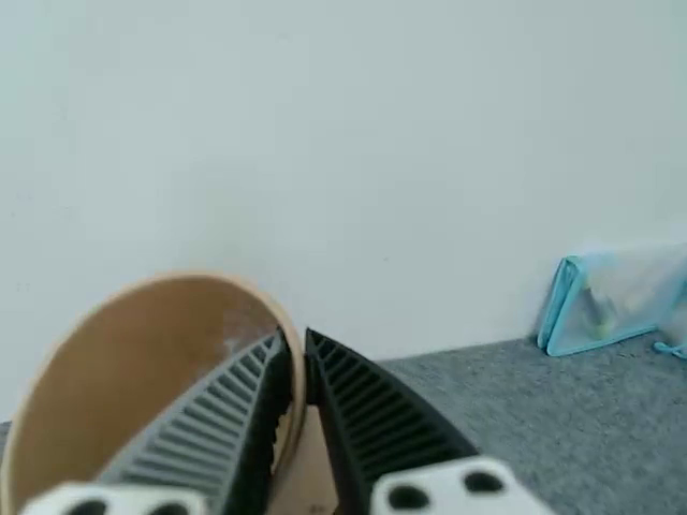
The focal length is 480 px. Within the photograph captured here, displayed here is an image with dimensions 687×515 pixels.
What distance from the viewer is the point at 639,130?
38.3cm

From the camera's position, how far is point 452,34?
288 mm

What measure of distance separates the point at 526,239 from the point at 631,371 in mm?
174

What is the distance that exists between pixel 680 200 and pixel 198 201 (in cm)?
43.2

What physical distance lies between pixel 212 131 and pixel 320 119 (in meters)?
0.065

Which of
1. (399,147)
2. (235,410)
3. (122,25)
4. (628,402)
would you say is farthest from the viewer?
(628,402)

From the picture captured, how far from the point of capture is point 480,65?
0.307 metres

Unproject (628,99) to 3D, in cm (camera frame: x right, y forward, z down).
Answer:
(21.4, 36.4, -12.2)

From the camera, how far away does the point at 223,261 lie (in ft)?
1.130

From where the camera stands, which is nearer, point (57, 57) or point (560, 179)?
point (57, 57)

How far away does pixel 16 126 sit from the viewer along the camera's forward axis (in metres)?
0.251

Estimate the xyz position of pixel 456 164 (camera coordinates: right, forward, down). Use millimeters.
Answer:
(83, 351, -70)

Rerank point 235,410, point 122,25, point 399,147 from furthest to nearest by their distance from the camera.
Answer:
point 399,147 > point 122,25 > point 235,410

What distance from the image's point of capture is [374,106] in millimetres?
303

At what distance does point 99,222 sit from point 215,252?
7.4 centimetres

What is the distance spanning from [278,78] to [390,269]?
18.3 cm

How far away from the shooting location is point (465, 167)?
35.6cm

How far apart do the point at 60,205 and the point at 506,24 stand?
288 millimetres

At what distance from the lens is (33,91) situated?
0.797 feet

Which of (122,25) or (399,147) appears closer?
(122,25)

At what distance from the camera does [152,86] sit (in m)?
0.258

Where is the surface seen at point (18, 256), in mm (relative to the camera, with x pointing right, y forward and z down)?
(-199, 298, -3)

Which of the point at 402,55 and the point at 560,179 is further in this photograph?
the point at 560,179
